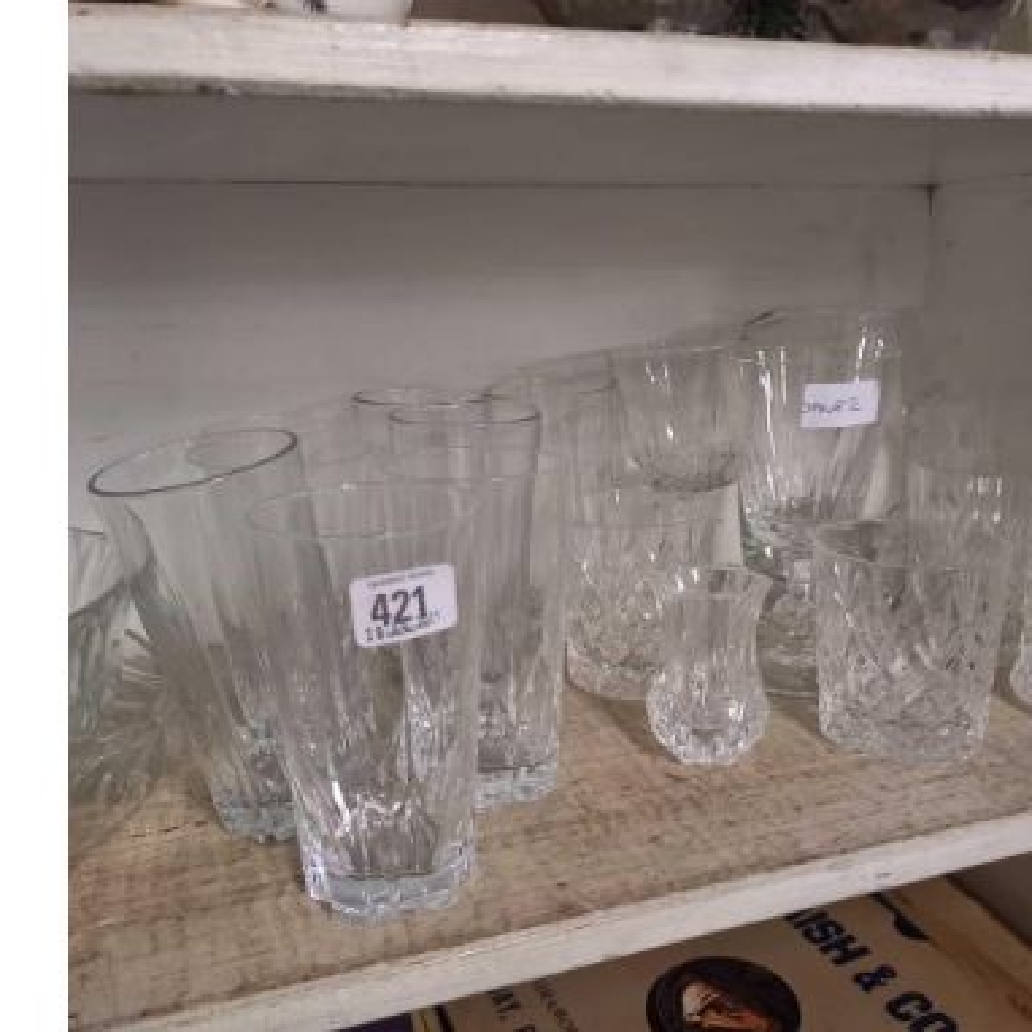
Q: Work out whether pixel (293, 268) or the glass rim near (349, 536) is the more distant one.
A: pixel (293, 268)
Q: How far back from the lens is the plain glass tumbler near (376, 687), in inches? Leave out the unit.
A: 20.6
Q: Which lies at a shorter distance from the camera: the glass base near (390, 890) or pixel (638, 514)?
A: glass base near (390, 890)
